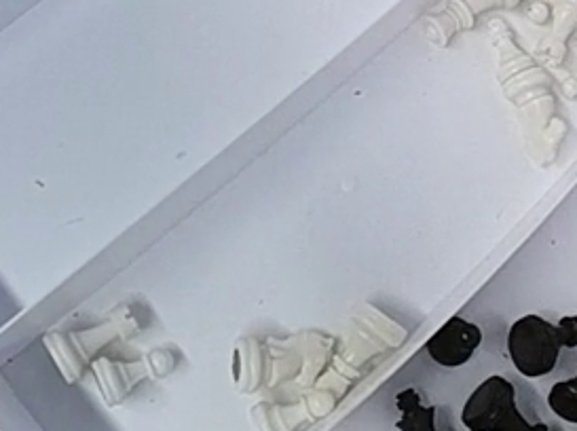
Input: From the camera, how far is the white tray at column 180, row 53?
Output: 250 mm
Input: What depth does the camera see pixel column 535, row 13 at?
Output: 259 mm
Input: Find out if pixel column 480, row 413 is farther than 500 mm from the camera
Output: no
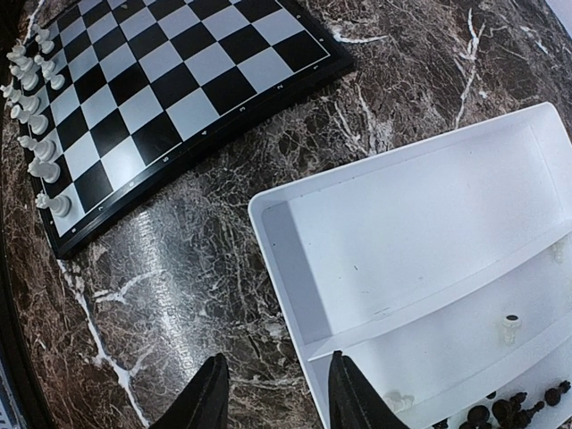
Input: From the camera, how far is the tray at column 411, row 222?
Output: 202 mm
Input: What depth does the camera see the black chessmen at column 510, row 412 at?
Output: 168 mm
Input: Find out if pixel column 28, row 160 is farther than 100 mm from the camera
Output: yes
